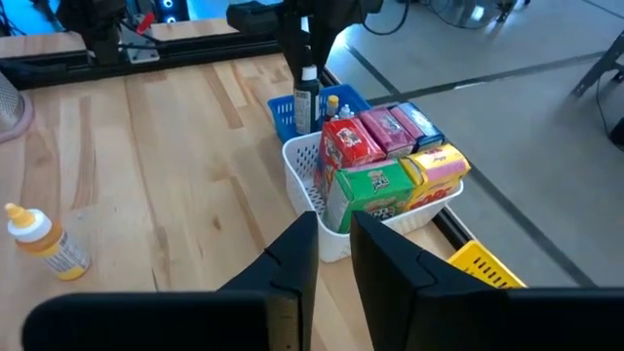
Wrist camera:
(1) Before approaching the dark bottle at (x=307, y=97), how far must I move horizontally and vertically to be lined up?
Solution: Left: 1.4 cm, then up: 0.3 cm.
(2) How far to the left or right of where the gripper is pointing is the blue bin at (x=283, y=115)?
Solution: Left: 5.3 cm.
